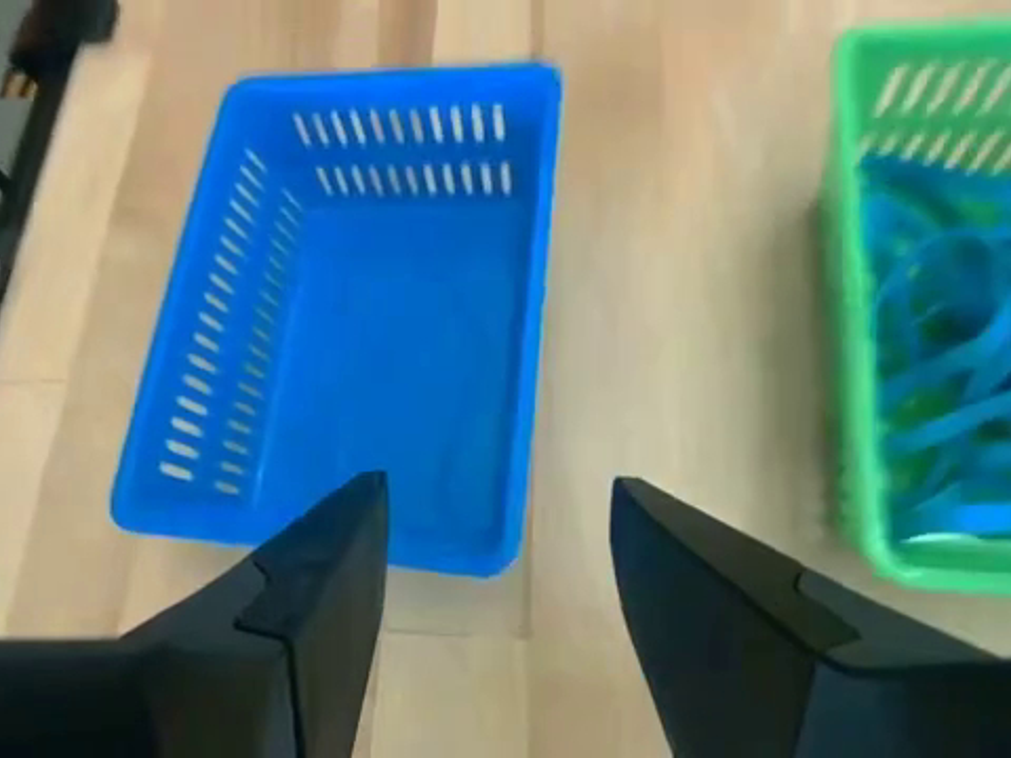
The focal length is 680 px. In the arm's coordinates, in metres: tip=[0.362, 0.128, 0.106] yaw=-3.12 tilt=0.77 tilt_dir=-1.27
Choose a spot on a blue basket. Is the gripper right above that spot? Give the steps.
Blue basket: at (342, 356)
Going straight down, the gripper lands at: (563, 565)
Error right in the image ≈ -0.075 m
Error up in the image ≈ 0.075 m
Image right, in the arm's axes = (cos(yaw), sin(yaw)) = (cos(-3.12), sin(-3.12)) = (-1.000, -0.022)
Image up, in the arm's axes = (-sin(yaw), cos(yaw)) = (0.022, -1.000)
Move = error right * image right + error up * image up = -0.075 * (-1.000, -0.022) + 0.075 * (0.022, -1.000) = (0.077, -0.073) m
New position = tip + move = (0.362, 0.128) + (0.077, -0.073) = (0.439, 0.055) m
Distance to move = sqrt(0.077^2 + (-0.073)^2) = 0.106 m
Lined up (within 0.02 m)? 0.106 >= 0.02, so no
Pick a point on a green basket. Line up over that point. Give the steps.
Green basket: at (978, 95)
Going straight down, the gripper lands at: (563, 565)
Error right in the image ≈ 0.130 m
Error up in the image ≈ 0.126 m
Image right, in the arm's axes = (cos(yaw), sin(yaw)) = (cos(-3.12), sin(-3.12)) = (-1.000, -0.022)
Image up, in the arm's axes = (-sin(yaw), cos(yaw)) = (0.022, -1.000)
Move = error right * image right + error up * image up = 0.130 * (-1.000, -0.022) + 0.126 * (0.022, -1.000) = (-0.127, -0.129) m
New position = tip + move = (0.362, 0.128) + (-0.127, -0.129) = (0.235, -0.001) m
Distance to move = sqrt((-0.127)^2 + (-0.129)^2) = 0.181 m
Already lined up (within 0.02 m)? 0.181 >= 0.02, so no
